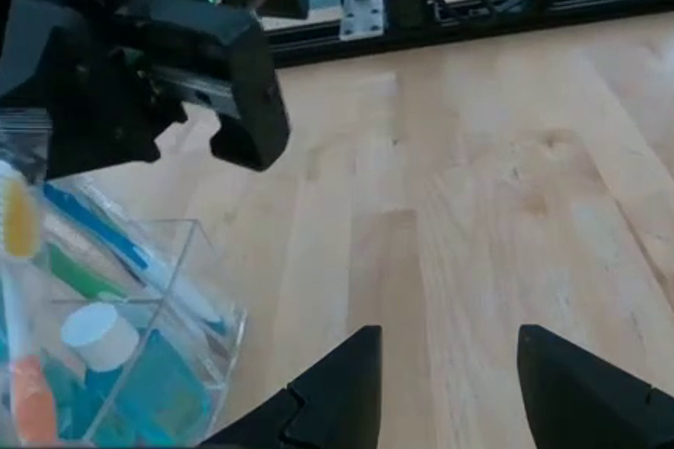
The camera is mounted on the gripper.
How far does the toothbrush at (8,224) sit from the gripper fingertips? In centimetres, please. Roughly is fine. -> 14cm
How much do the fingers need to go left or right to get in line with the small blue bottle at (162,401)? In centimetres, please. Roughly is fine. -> left 12cm
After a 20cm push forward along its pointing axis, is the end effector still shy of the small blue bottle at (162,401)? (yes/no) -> no
